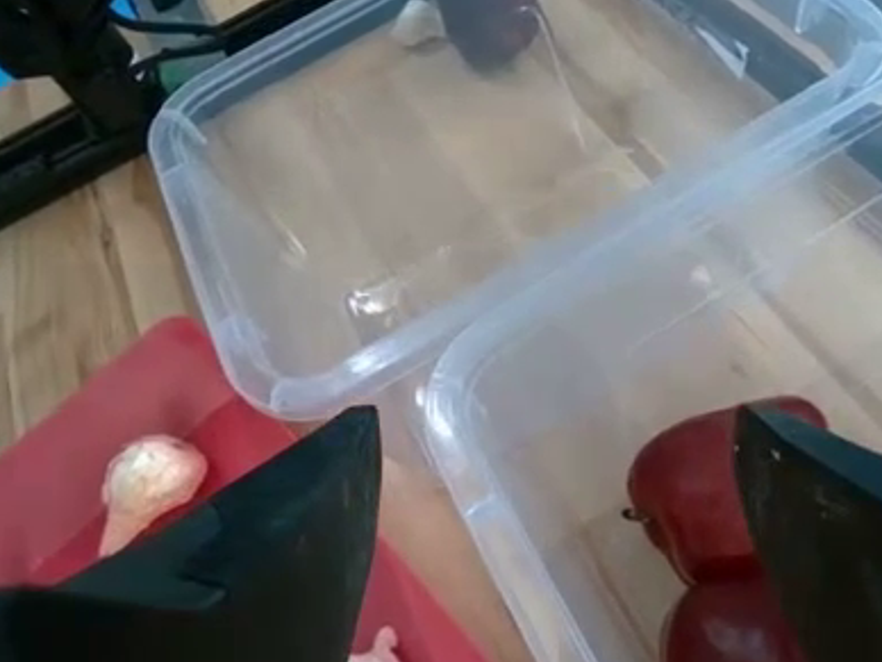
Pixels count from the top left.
Operator: What's the left-right and up-down distance between where the gripper is pointing and the small white garlic bulb @ (421, 21) (millimeters)? Just the number. Use signs: + is left and down.
Robot: [51, -61]
Operator: So is the stray garlic bulb @ (157, 467) left of the fingers, or right of them?
Robot: left
Operator: Depth of the stray garlic bulb @ (157, 467) from the viewer (millimeters)? Just the number.
Robot: 359
Operator: distance camera the small white garlic bulb @ (421, 21)
(in millimeters) Just the number.
Robot: 359
